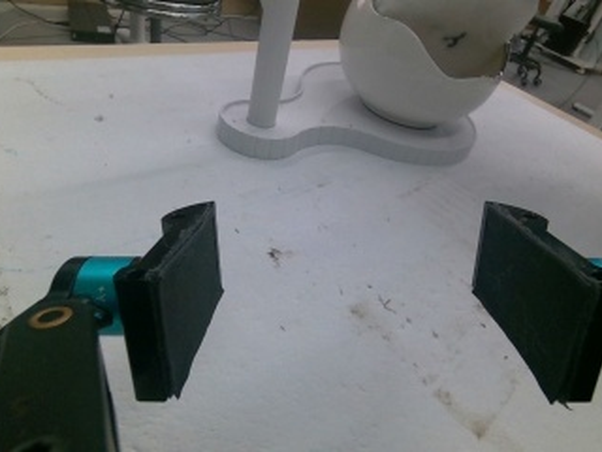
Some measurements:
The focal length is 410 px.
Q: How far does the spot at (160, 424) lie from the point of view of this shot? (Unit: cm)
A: 13.4
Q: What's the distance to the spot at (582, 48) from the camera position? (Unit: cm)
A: 421.4
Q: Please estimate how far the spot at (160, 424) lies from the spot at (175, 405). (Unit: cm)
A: 0.7
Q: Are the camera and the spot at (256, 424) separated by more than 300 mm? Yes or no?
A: No
